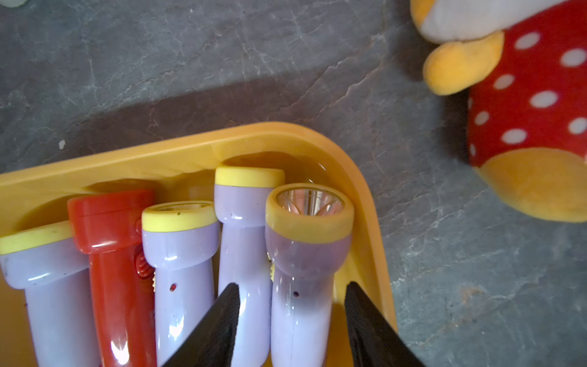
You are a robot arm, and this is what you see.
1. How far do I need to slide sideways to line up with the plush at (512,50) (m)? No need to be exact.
Lining my fingers up with the plush at (512,50) takes a sideways move of 0.12 meters right.
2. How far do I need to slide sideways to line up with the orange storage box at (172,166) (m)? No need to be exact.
Lining my fingers up with the orange storage box at (172,166) takes a sideways move of 0.07 meters left.
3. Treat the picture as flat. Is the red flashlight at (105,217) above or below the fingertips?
The red flashlight at (105,217) appears above the fingertips in the picture.
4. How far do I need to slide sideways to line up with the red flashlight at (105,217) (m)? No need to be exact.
Lining my fingers up with the red flashlight at (105,217) takes a sideways move of 0.11 meters left.
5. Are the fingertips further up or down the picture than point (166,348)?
In the picture, the fingertips appear further up.
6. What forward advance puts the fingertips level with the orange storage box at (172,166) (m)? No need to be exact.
In the gripper's forward direction, the gap from the tips to the orange storage box at (172,166) measures 0.05 meters.
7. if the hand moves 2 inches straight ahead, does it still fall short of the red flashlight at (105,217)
no
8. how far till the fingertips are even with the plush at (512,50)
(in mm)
Moving straight along its axis, the tool tip reaches the level of the plush at (512,50) after 69 millimeters.
